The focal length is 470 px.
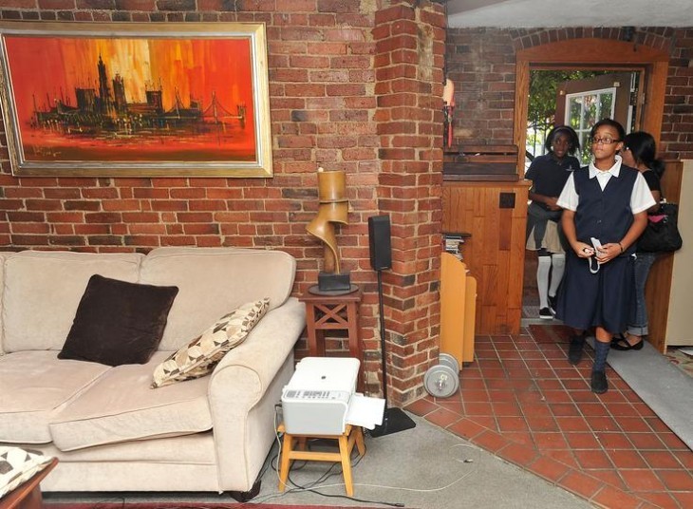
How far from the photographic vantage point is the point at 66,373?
2166 mm

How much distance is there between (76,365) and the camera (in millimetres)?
2271

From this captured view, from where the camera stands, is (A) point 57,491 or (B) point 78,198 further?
(B) point 78,198

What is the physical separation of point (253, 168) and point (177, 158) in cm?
45

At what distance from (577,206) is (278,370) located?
1978 mm

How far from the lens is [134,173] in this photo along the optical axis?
2705 millimetres

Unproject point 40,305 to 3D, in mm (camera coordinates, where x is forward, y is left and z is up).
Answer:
(2518, 1644, -273)

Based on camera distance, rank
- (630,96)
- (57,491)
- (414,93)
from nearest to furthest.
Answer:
(57,491)
(414,93)
(630,96)

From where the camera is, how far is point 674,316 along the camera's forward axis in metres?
3.18

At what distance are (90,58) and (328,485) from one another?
98.7 inches

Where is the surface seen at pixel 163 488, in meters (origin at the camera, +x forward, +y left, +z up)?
(1.94, 0.76, -0.97)

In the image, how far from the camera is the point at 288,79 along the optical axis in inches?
100

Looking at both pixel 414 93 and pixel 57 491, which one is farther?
pixel 414 93

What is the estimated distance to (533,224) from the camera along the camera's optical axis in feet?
12.7

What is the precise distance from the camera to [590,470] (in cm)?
208

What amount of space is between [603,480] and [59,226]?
3159 mm

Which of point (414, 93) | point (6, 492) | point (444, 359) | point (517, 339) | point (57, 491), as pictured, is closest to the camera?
point (6, 492)

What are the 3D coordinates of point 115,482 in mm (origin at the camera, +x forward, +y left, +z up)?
(1942, 958, -946)

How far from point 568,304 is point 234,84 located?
2.36 m

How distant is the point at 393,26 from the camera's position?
2.35 meters

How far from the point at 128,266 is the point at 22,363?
67 cm

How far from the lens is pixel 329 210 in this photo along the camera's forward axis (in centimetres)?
236

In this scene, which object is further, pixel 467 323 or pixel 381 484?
pixel 467 323
